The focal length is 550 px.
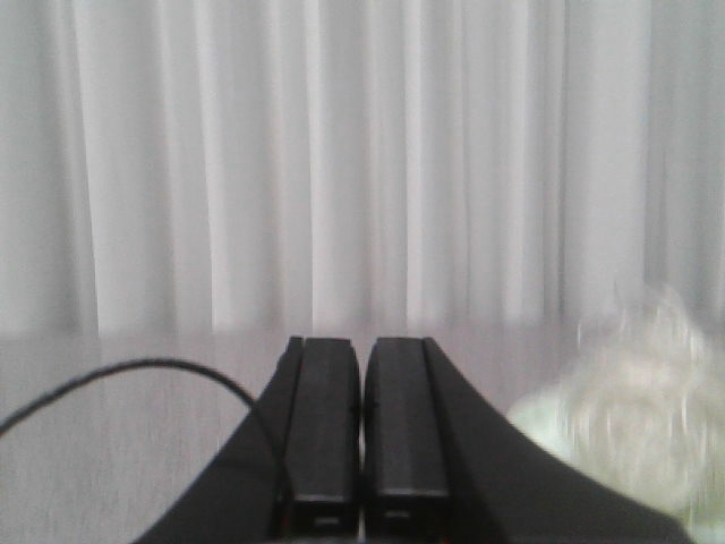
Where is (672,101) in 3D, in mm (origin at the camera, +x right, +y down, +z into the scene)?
(396, -186, 718)

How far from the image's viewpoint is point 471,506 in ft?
0.228

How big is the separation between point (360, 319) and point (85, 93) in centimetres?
44.6

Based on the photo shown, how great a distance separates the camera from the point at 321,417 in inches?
3.51

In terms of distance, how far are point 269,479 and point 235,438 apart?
0.012 metres

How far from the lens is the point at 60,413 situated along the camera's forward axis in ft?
1.542

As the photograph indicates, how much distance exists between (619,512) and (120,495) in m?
0.354

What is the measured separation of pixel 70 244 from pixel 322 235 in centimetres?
33.5

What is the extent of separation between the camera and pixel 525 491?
66mm

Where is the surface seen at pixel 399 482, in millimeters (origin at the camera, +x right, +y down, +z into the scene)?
(5, 33, 78)

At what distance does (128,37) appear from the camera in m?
0.693

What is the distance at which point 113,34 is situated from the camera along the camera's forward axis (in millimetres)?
688

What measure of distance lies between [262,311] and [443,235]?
26.4 centimetres

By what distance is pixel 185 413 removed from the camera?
460 millimetres

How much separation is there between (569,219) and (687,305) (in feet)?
0.632

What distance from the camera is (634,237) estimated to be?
0.716 meters

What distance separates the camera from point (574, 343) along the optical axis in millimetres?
604

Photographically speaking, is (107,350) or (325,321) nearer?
(107,350)

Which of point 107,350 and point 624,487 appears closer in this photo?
point 624,487

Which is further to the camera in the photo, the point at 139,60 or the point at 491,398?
the point at 139,60

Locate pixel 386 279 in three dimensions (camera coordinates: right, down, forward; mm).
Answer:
(32, 44, 756)

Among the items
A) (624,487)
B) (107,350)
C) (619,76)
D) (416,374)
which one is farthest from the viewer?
(619,76)

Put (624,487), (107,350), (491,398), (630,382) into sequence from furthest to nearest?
(107,350) > (491,398) > (630,382) > (624,487)
